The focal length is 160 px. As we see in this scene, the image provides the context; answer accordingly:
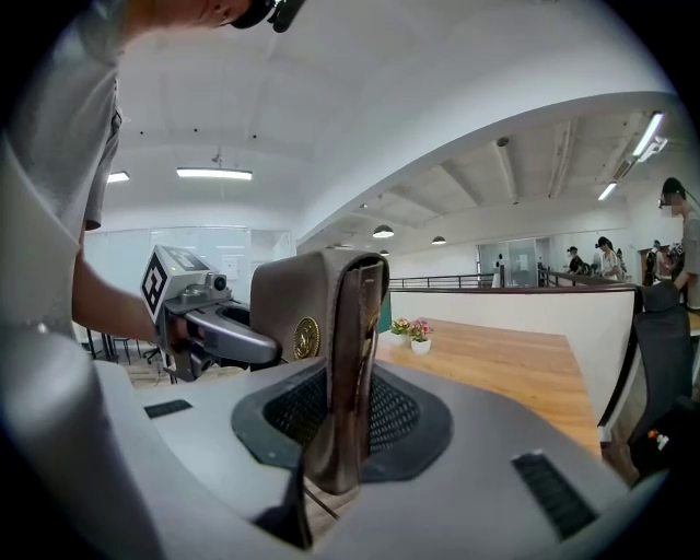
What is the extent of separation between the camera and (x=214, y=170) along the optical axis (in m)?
1.611

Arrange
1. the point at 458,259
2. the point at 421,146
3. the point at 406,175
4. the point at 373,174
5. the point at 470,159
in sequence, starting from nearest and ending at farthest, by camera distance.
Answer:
the point at 421,146, the point at 406,175, the point at 373,174, the point at 470,159, the point at 458,259

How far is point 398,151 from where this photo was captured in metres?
1.431

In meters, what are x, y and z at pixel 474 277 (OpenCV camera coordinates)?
(5.129, -0.009, 5.949)

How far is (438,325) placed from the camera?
1.076m

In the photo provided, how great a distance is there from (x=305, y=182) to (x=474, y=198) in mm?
5445

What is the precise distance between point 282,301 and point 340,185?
261.7 cm

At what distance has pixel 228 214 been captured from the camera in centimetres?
297.2

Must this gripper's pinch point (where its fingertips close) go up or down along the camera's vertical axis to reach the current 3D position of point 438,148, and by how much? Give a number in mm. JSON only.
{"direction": "up", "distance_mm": 1148}

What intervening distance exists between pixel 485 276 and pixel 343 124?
282.19 inches

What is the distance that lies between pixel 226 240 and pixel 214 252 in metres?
0.367

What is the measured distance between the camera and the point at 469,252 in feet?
19.083

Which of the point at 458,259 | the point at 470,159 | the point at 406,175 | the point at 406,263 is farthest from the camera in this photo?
the point at 406,263

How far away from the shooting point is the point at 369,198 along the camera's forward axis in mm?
2091

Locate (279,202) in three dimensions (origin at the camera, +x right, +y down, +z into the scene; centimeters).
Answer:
(-169.8, -177.8, 356.3)

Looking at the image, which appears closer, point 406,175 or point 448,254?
point 406,175

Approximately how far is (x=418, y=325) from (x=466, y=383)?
0.319 m

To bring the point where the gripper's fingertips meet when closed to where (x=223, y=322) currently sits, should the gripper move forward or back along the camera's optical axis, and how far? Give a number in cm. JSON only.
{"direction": "forward", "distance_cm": 3.8}

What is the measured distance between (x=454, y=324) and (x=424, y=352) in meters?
0.528

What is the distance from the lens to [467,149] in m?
1.037

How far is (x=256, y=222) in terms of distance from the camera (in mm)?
3349

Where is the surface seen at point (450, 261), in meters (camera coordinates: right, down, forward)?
(4.217, -0.661, 6.396)

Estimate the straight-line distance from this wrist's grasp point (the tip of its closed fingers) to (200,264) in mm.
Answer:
229

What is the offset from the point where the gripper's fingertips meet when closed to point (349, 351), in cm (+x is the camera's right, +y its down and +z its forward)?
(0.6, -0.9, -1.3)

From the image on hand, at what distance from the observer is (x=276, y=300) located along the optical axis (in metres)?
0.144

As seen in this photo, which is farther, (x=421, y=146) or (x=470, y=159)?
(x=470, y=159)

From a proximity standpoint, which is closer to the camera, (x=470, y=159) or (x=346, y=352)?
(x=346, y=352)
